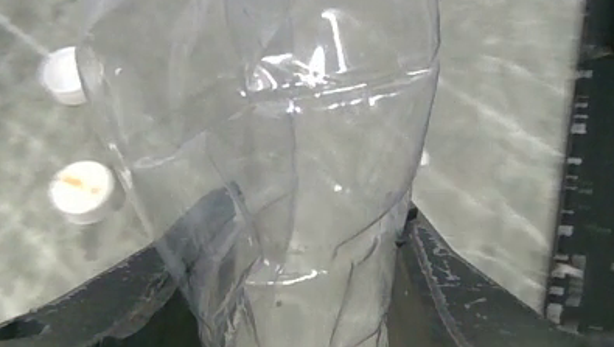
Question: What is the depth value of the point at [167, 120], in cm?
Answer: 9.4cm

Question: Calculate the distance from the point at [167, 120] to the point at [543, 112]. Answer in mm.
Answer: 307mm

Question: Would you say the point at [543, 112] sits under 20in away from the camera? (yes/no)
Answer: yes

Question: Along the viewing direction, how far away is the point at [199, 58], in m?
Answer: 0.090m

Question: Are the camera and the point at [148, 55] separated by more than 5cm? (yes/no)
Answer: yes

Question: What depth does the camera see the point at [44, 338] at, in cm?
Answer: 7.4cm

